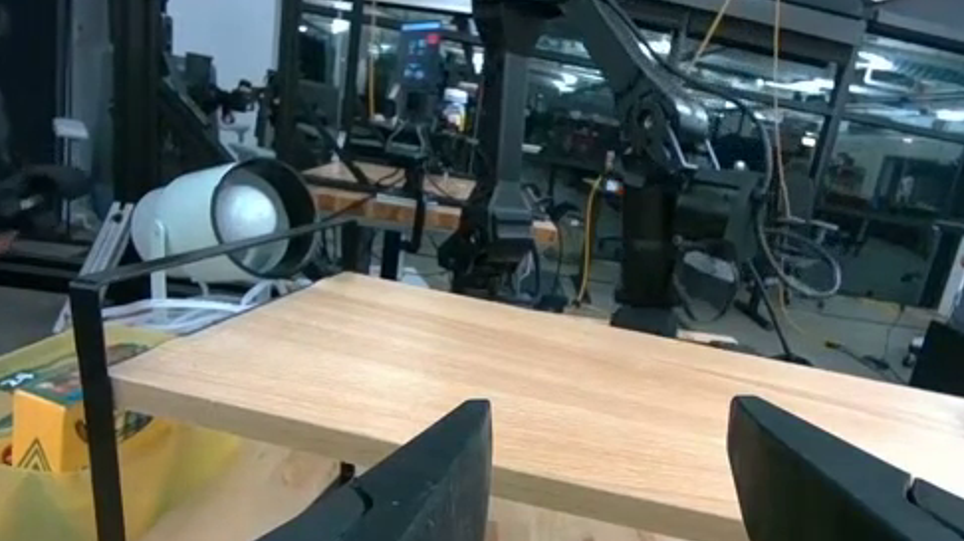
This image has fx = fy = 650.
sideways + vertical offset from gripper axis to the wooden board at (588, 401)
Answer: Right by 1 millimetre; down by 75 millimetres.
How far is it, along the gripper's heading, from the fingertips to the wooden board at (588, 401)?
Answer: ~160 millimetres.
